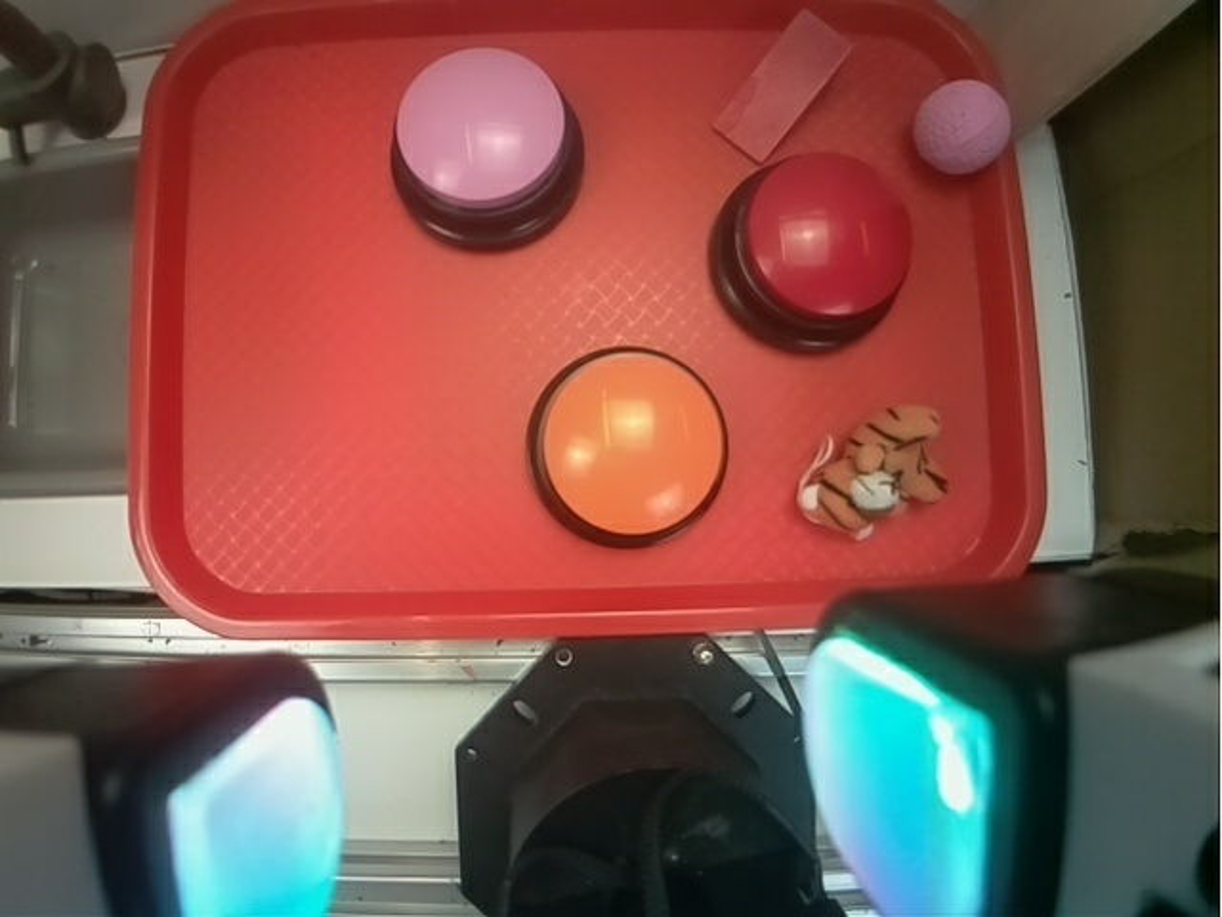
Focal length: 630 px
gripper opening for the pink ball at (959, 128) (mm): 43
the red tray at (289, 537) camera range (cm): 28.3
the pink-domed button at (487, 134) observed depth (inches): 10.3
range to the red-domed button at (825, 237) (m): 0.258
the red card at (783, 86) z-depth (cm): 28.6
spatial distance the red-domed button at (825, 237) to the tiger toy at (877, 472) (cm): 10.0
